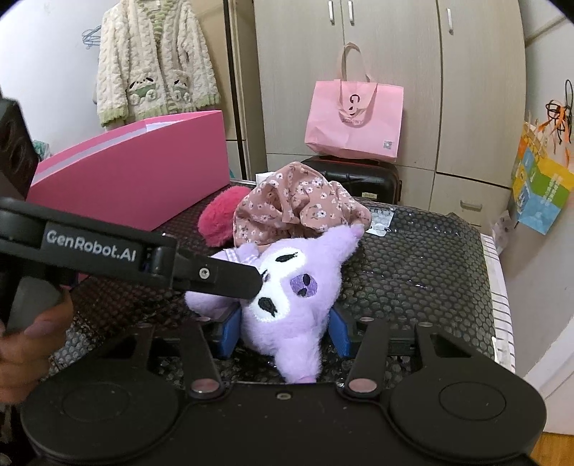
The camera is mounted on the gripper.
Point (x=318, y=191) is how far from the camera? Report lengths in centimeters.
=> Its depth is about 19.1cm.
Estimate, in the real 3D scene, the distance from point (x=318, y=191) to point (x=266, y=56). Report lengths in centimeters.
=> I get 99.6cm.
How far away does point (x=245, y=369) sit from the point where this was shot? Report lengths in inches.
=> I'd say 5.6in.
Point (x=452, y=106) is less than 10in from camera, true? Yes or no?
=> no
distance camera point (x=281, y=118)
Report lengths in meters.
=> Somewhere near 0.998m.
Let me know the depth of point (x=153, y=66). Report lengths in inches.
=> It's about 31.7in away.
